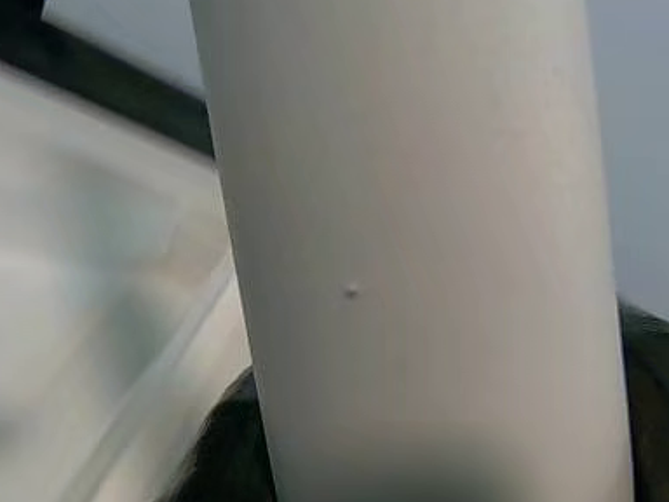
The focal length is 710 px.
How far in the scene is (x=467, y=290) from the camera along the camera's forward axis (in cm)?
5.6

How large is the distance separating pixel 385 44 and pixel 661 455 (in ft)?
0.136

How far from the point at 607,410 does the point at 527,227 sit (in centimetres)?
1.9

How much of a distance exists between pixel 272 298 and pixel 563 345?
1.00 inches

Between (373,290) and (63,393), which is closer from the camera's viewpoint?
(373,290)

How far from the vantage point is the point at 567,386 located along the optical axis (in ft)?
0.194

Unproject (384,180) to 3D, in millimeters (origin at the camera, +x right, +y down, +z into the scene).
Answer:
(4, -6, 57)

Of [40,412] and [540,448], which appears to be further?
[40,412]

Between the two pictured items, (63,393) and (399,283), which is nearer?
(399,283)

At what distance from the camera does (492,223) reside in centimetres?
5.7

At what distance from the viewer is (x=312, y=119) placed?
0.189 feet

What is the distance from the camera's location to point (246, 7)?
0.194 feet

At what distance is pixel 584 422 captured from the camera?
0.060 m

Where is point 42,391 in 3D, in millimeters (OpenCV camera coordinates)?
(-106, 51, 263)

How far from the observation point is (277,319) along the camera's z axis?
62 mm

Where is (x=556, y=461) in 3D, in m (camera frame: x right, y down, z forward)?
(0.019, 0.018, 0.059)

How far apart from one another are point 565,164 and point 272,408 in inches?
1.31

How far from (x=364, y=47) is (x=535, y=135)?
1.6cm

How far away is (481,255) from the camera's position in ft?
0.186

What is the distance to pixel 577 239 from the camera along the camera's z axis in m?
0.060

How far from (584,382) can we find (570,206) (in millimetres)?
15
